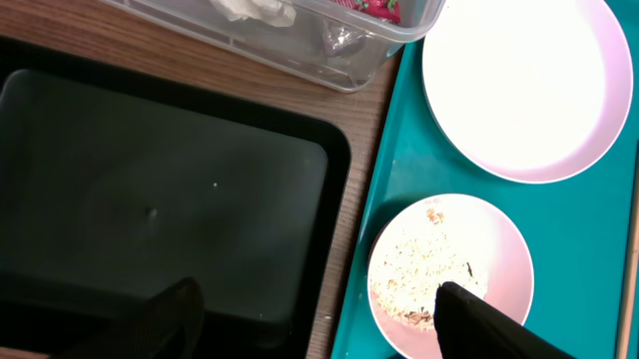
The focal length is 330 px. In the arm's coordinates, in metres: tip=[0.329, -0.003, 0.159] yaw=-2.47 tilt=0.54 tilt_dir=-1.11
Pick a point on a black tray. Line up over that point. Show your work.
Black tray: at (158, 193)
Spot straight below the gripper: (293, 237)
Error right in the picture ≈ -0.103 m
Error up in the picture ≈ 0.032 m
Picture right, in the arm's axes = (cos(yaw), sin(yaw)) = (cos(-2.47), sin(-2.47)) = (-0.783, -0.622)
Picture up, in the arm's axes = (-sin(yaw), cos(yaw)) = (0.622, -0.783)
Move = error right × picture right + error up × picture up = -0.103 × (-0.783, -0.622) + 0.032 × (0.622, -0.783) = (0.101, 0.039) m
Target = tip + move = (0.329, -0.003) + (0.101, 0.039) = (0.430, 0.036) m
Length of the move = √(0.101² + 0.039²) = 0.108 m
Already lined up (within 0.02 m)? 0.108 ≥ 0.02, so no
